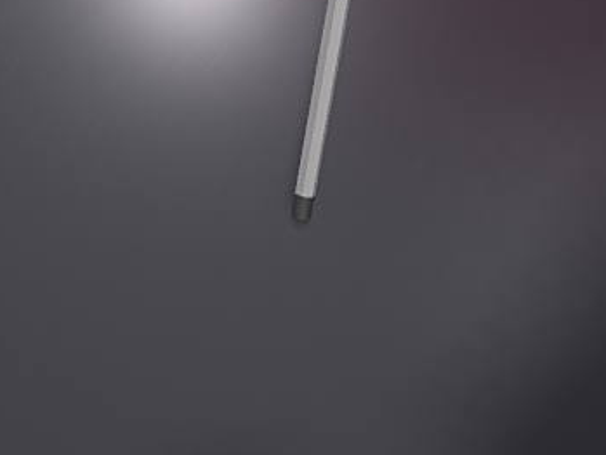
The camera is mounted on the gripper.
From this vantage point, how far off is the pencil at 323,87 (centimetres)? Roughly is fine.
35
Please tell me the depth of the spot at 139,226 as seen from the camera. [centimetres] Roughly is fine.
37
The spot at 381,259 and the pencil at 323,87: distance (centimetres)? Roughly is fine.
10
